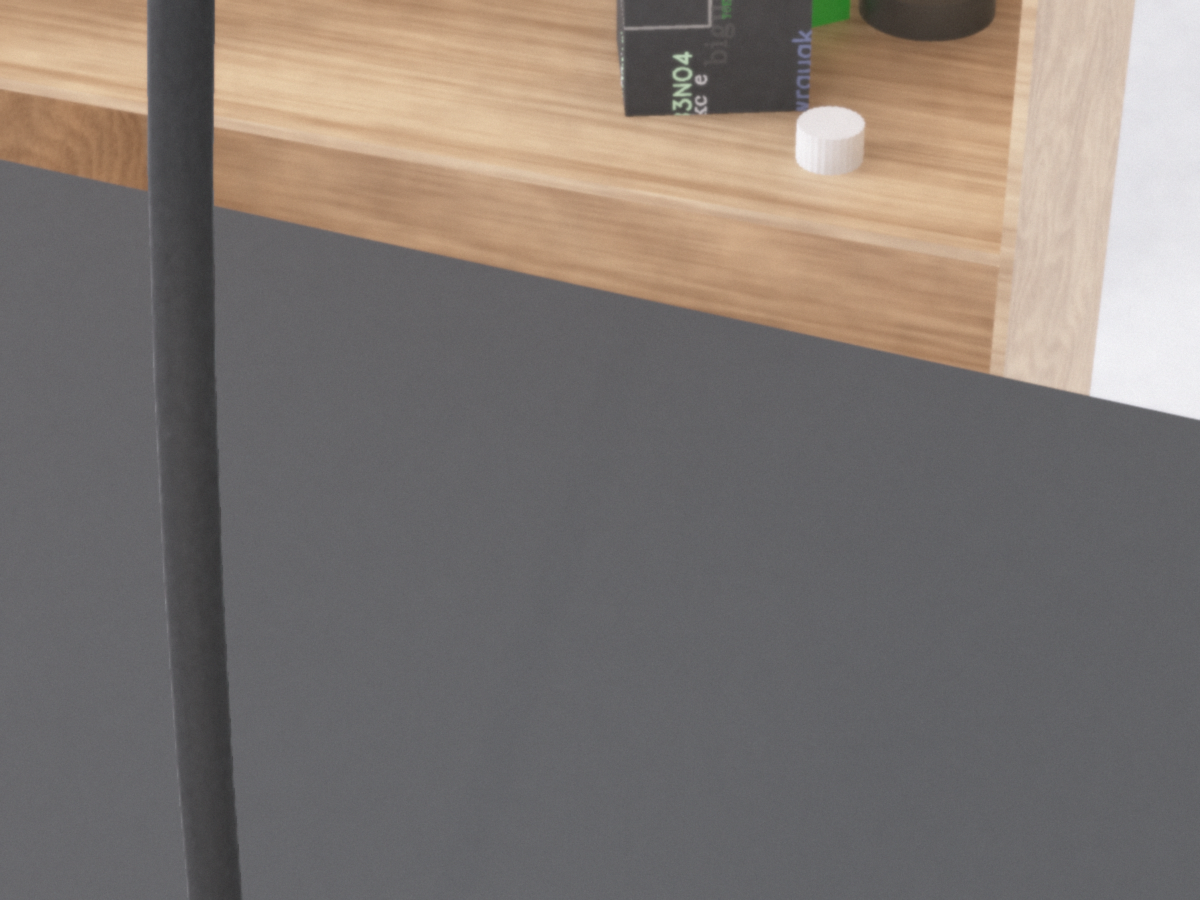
The spot at pixel (190, 826) is at a depth of 17.0 inches.
The distance between the lens and the spot at pixel (1067, 612) is 29.2 inches.
By my estimate, the spot at pixel (310, 699) is 28.2 inches from the camera.
Of the spot at pixel (172, 10) and the spot at pixel (854, 726), the more remote from the camera is the spot at pixel (854, 726).
The camera is separated from the spot at pixel (197, 225) by 14.6 inches.
Seen from the camera, the spot at pixel (189, 579) lies at a depth of 15.9 inches.
